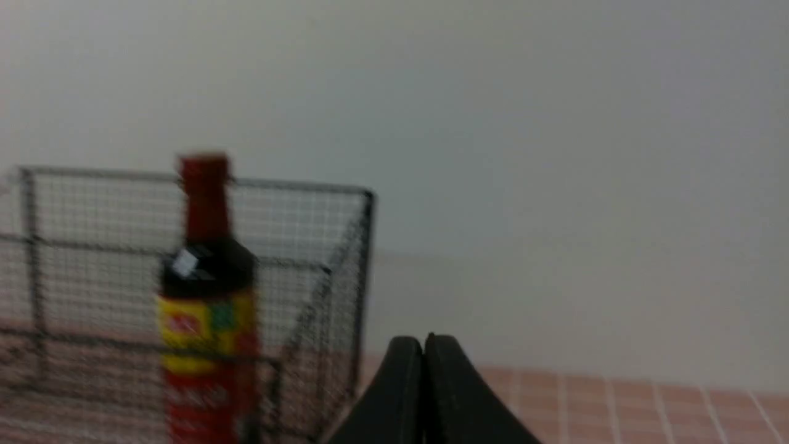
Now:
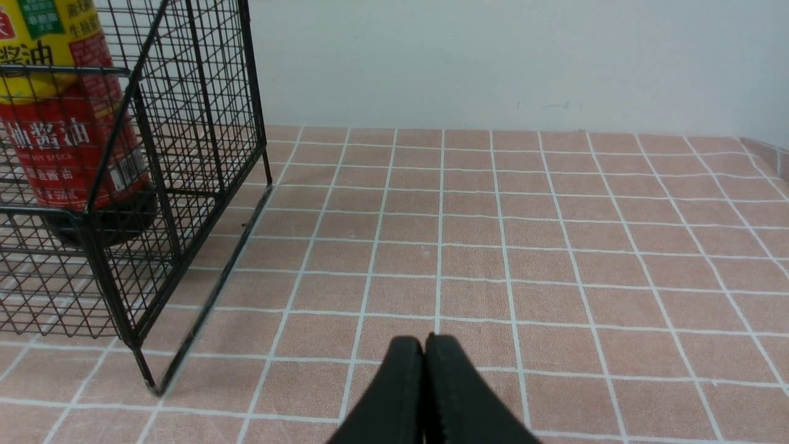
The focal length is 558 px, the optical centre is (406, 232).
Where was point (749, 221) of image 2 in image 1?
out of view
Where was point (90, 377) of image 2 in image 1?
out of view
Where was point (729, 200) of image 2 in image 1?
out of view
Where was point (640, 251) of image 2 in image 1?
out of view
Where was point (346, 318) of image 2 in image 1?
out of view
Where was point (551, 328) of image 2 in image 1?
out of view
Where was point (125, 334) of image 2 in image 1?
out of view
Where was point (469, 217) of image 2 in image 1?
out of view
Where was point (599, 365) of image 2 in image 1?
out of view
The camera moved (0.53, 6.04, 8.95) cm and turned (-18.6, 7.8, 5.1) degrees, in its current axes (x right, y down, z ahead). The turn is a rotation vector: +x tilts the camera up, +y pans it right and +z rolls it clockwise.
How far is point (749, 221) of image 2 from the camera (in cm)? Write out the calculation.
Same point in image 1: out of view, so can't triangulate
Estimated depth ≈ 46.0 cm
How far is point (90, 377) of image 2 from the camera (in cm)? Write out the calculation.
Same point in image 1: out of view, so can't triangulate
Estimated depth ≈ 32.6 cm
